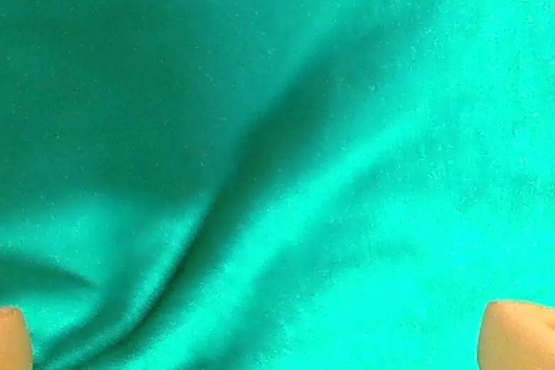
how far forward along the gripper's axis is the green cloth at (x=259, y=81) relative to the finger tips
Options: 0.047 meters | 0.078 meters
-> 0.078 meters
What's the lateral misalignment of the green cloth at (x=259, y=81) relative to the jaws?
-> Right 0.002 meters.
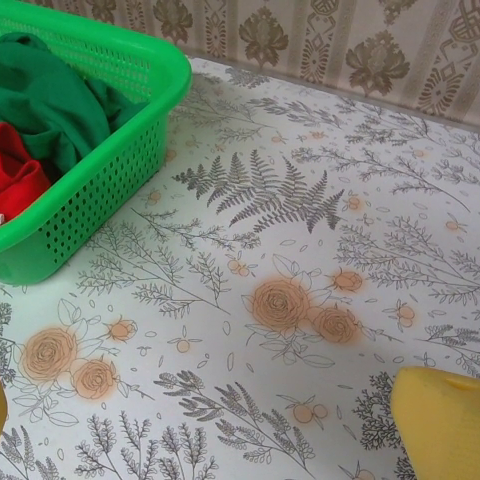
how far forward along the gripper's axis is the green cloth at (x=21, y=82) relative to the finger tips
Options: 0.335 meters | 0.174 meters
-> 0.335 meters
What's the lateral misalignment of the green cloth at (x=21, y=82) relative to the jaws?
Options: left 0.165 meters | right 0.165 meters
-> left 0.165 meters
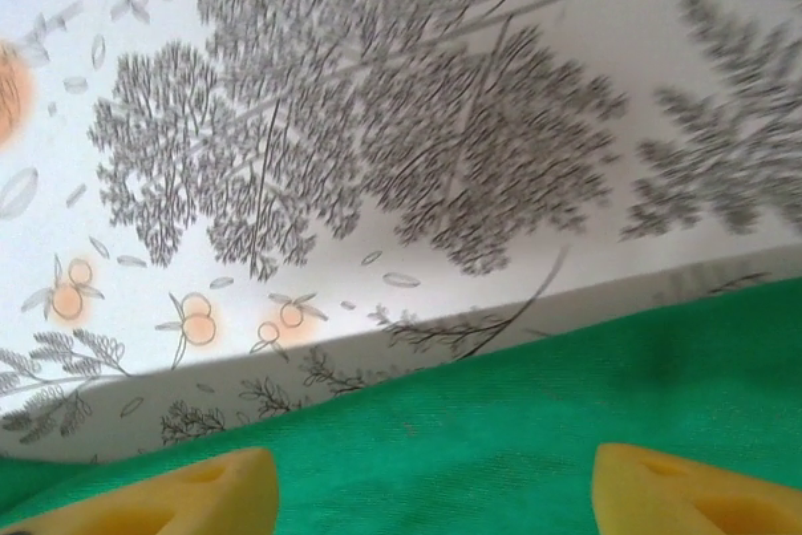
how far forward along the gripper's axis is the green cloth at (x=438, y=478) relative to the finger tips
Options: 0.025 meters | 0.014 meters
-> 0.025 meters
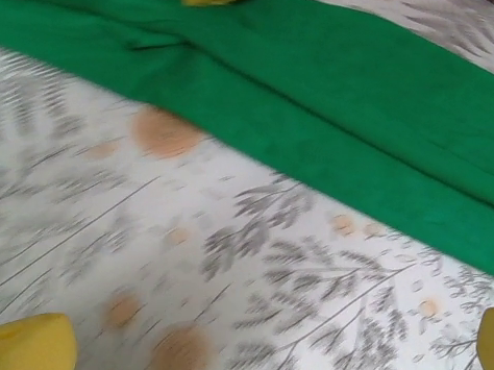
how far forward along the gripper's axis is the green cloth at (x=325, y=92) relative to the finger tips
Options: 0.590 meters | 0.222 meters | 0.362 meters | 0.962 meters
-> 0.222 meters
